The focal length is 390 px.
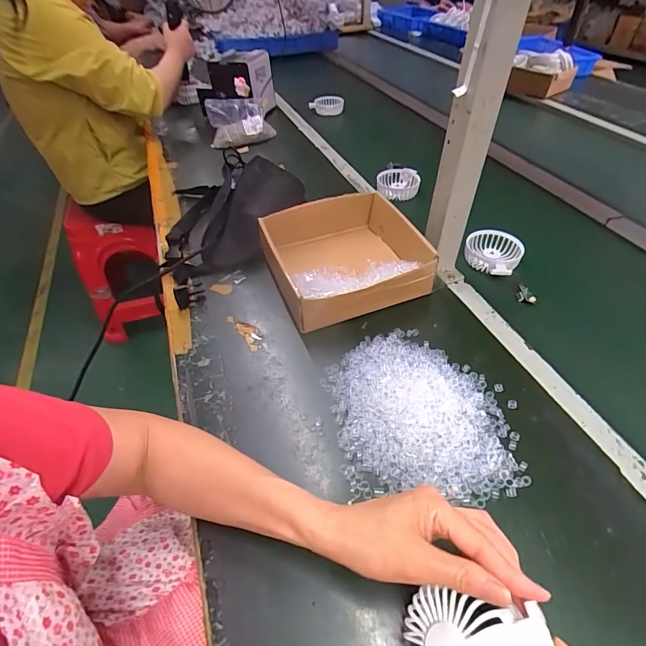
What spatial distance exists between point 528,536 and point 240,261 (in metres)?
0.509

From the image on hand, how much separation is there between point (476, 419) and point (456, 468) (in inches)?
2.40

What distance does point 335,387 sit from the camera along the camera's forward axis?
0.455 metres

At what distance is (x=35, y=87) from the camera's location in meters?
0.914

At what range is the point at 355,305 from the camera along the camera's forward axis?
19.72 inches

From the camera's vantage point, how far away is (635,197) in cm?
112.6

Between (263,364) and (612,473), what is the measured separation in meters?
0.387

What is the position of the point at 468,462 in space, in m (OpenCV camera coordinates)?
(0.142, 0.135, 0.376)

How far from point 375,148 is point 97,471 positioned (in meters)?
1.135

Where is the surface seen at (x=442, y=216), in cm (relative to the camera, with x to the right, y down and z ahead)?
(17.1, -15.3, 55.4)

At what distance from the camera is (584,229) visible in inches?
28.26

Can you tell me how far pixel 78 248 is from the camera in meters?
1.220

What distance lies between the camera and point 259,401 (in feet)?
1.488

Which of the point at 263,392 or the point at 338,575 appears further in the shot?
the point at 263,392

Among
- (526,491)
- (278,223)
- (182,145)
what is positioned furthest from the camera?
(182,145)

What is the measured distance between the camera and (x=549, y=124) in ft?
3.845

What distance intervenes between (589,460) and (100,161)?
1227 mm

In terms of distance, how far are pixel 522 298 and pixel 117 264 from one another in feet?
5.436

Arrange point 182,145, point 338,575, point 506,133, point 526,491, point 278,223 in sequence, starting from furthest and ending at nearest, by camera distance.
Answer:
point 506,133 → point 182,145 → point 278,223 → point 526,491 → point 338,575

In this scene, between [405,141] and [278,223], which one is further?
[405,141]

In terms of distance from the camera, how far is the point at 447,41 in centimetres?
185.8

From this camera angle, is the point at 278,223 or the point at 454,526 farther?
the point at 278,223

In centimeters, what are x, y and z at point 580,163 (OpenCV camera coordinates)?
(78.0, -48.3, 117.1)
